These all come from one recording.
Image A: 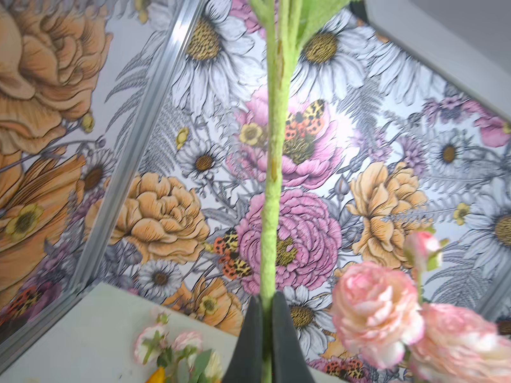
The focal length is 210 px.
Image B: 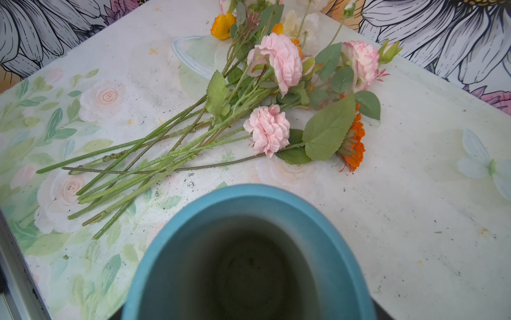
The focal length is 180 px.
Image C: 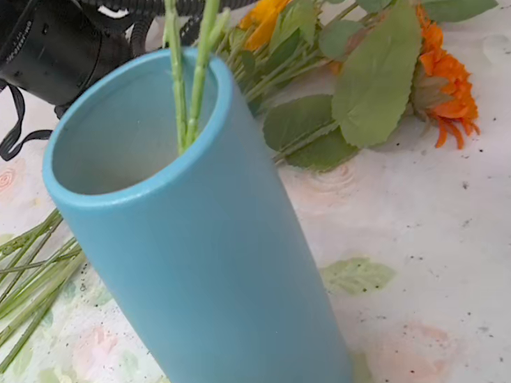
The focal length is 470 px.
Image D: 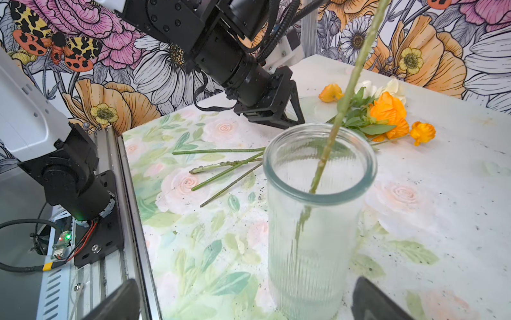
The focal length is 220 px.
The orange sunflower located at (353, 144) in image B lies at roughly 24.2 centimeters from the camera.
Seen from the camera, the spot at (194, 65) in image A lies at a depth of 56.3 centimeters.
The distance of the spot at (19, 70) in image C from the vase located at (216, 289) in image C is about 17.0 centimeters.
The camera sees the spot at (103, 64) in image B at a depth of 38.9 centimeters.
